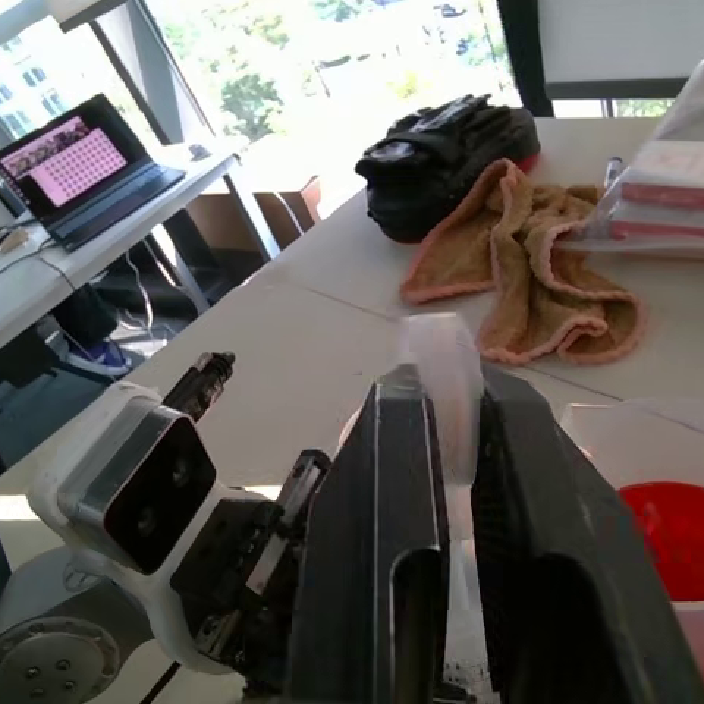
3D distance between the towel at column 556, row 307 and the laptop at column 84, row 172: 52.4 inches
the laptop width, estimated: 12.2 inches
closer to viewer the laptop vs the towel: The towel
